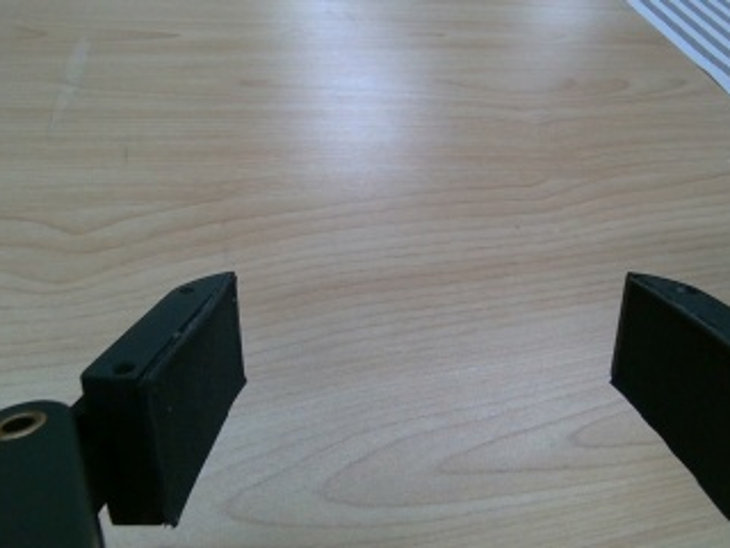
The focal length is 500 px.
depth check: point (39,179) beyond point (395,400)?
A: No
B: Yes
B

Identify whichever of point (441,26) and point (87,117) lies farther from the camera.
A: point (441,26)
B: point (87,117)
A

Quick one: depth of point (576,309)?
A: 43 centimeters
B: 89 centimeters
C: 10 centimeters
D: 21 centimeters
D

